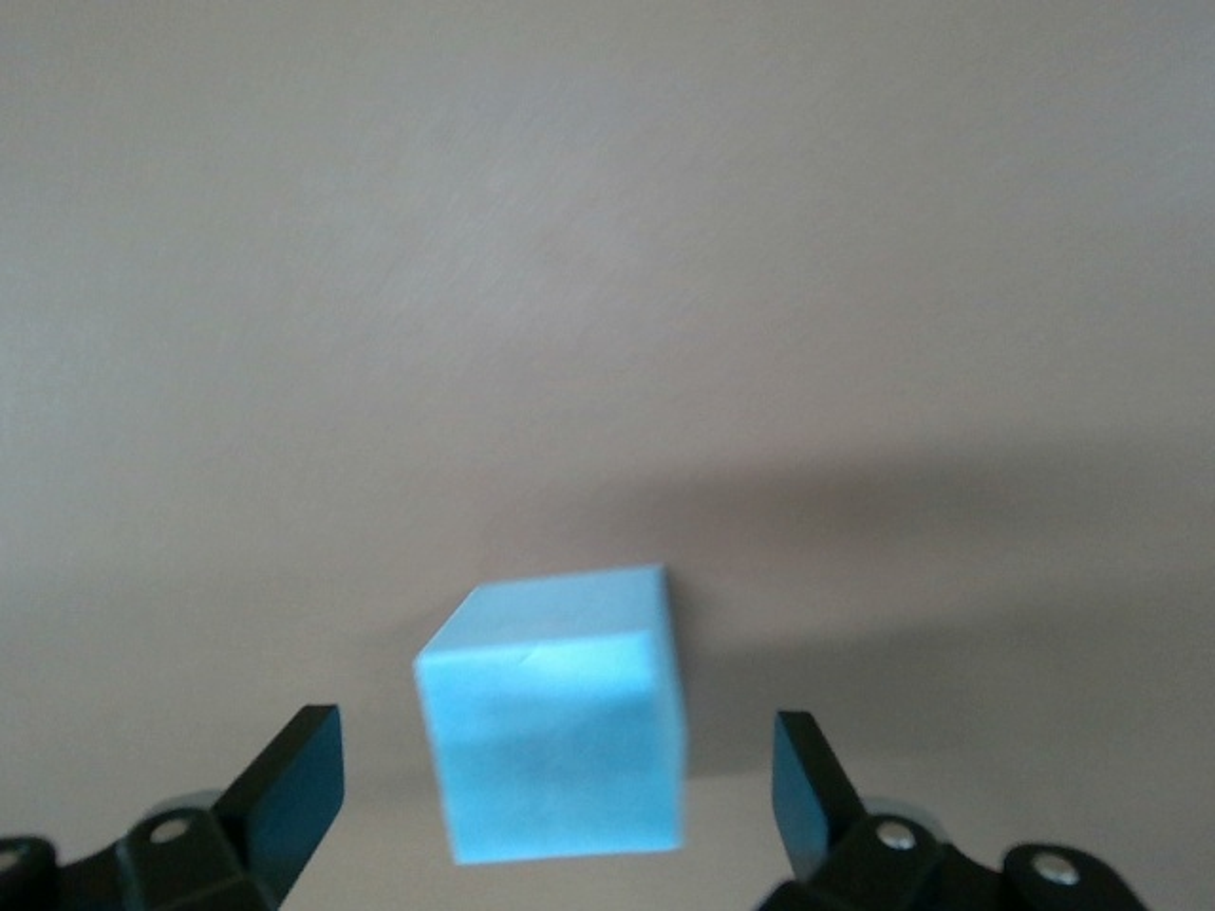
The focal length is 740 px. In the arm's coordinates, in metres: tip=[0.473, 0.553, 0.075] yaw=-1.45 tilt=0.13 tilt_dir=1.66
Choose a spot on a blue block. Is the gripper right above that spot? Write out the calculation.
Blue block: at (557, 710)
Where the gripper would land: (572, 703)
Gap right in the picture: about -0.004 m
Gap up in the picture: about -0.002 m
Picture right, in the arm's axes = (cos(yaw), sin(yaw)) = (cos(-1.45), sin(-1.45)) = (0.121, -0.993)
Picture up, in the arm's axes = (-sin(yaw), cos(yaw)) = (0.993, 0.121)
Move = gap right * picture right + gap up * picture up = -0.004 * (0.121, -0.993) + (-0.002) * (0.993, 0.121) = (-0.002, 0.004) m
Goal = tip + move = (0.473, 0.553) + (-0.002, 0.004) = (0.471, 0.557) m
Length of the move = sqrt((-0.002)^2 + 0.004^2) = 0.004 m
Lined up (within 0.02 m)? 0.004 < 0.02, so yes
